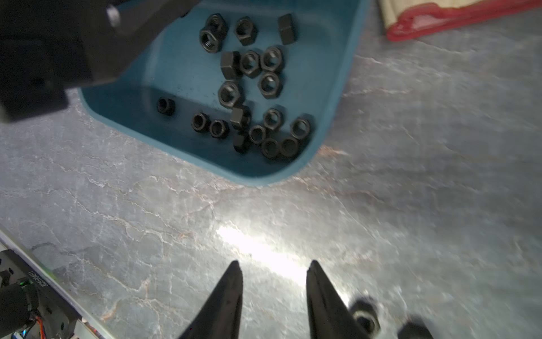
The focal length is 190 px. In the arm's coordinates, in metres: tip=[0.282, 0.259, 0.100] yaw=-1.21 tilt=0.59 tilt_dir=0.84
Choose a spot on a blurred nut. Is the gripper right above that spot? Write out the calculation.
Blurred nut: at (365, 316)
Spot straight below the gripper: (299, 229)
Offset right in the image ~ 0.055 m
Offset up in the image ~ -0.059 m
Image right, in the arm's axes = (cos(yaw), sin(yaw)) = (cos(-1.21), sin(-1.21)) = (0.353, -0.936)
Image up, in the arm's axes = (-sin(yaw), cos(yaw)) = (0.936, 0.353)
Move = offset right * image right + offset up * image up = 0.055 * (0.353, -0.936) + (-0.059) * (0.936, 0.353) = (-0.036, -0.072) m
Goal = tip + move = (0.282, 0.259) + (-0.036, -0.072) = (0.246, 0.187) m
Distance to move = sqrt((-0.036)**2 + (-0.072)**2) = 0.080 m
Lined up (within 0.02 m)? 0.080 >= 0.02, so no
